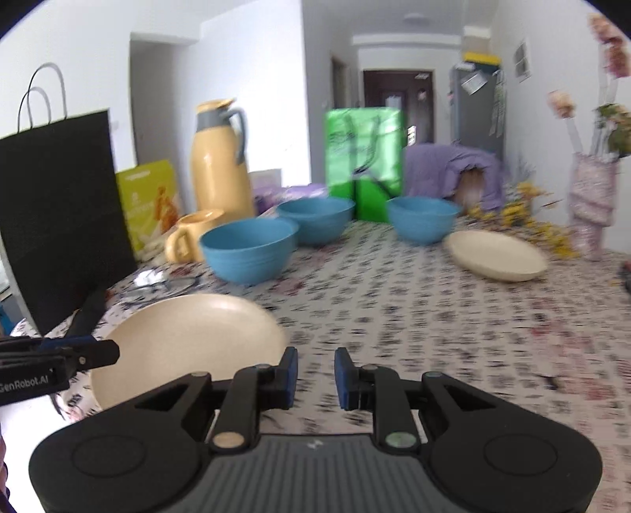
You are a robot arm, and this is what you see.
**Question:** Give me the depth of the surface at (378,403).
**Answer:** ~7.2 cm

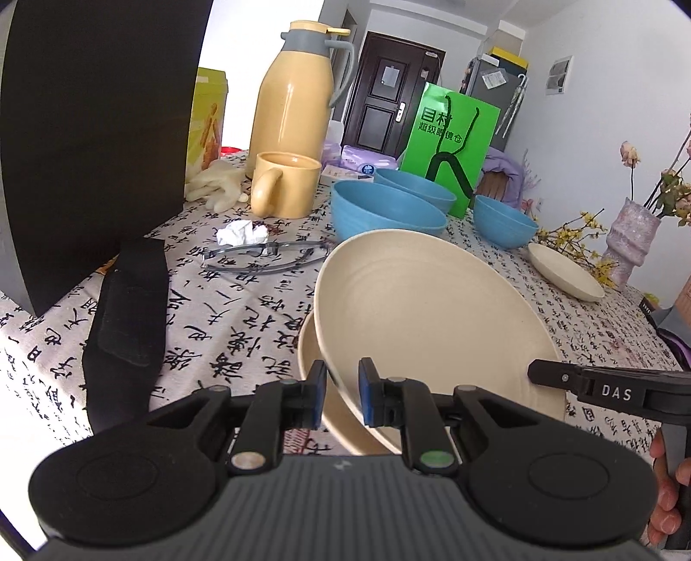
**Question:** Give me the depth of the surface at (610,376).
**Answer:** ~13.2 cm

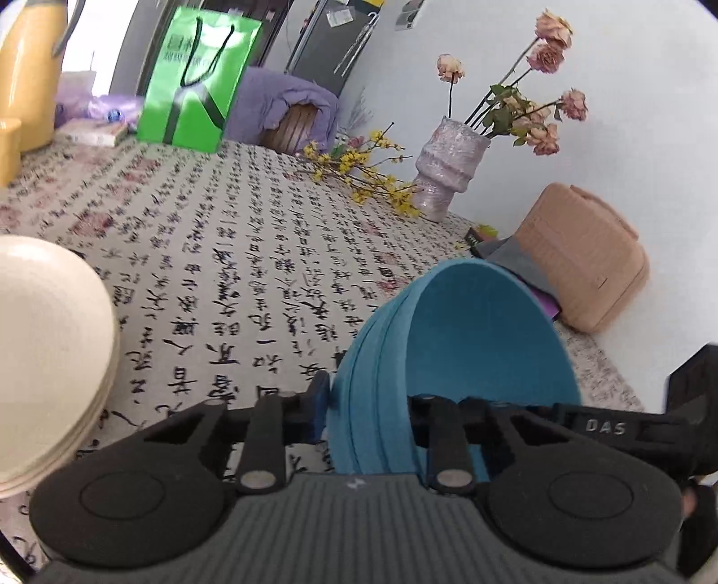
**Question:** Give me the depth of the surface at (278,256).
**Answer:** ~37.5 cm

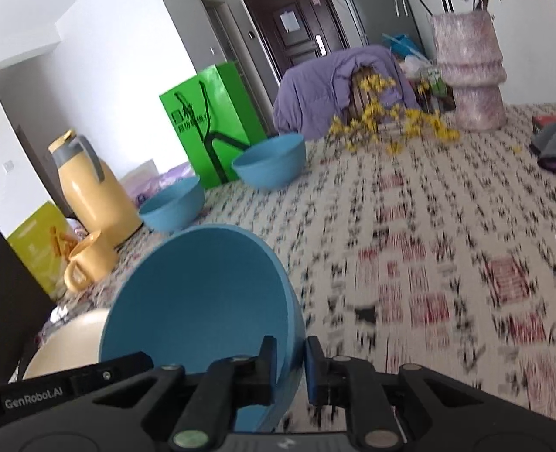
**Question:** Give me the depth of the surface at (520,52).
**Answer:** ~79.8 cm

